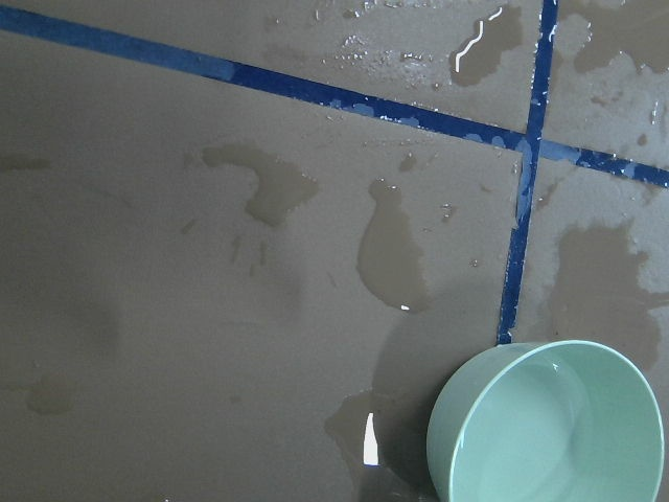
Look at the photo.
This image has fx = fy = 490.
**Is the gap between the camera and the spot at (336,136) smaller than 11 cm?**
no

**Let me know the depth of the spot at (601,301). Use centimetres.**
28.0 cm or so.

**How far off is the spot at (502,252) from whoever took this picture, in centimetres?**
26.0 cm from the camera.

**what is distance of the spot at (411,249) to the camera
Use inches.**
Depth: 9.7 in.

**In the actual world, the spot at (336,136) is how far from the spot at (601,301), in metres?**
Roughly 0.181 m in a straight line.

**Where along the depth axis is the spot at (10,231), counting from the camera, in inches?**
Somewhere near 7.7 in.

